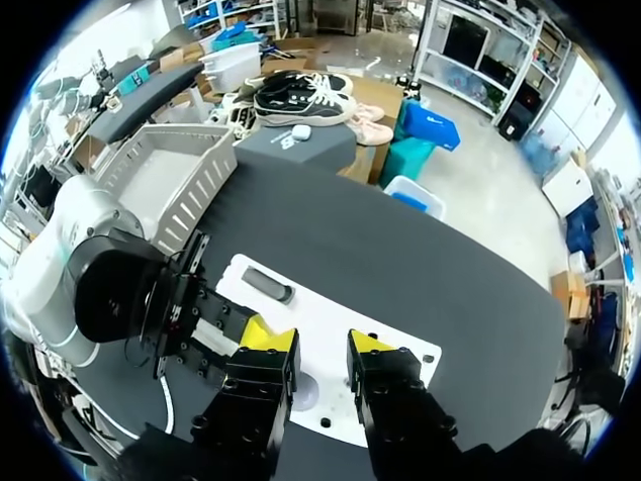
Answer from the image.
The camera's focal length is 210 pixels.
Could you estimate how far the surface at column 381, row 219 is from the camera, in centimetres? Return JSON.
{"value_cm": 29.7}
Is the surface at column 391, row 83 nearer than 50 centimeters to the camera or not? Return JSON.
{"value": false}
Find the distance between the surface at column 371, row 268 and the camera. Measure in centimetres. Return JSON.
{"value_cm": 26.7}
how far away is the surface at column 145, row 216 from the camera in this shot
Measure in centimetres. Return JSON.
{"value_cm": 31.4}
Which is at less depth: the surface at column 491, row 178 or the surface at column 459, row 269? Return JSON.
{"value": "surface at column 459, row 269"}
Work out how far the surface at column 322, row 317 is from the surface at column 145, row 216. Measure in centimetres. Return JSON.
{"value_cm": 38.3}
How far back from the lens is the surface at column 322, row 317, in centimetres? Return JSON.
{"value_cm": 23.5}
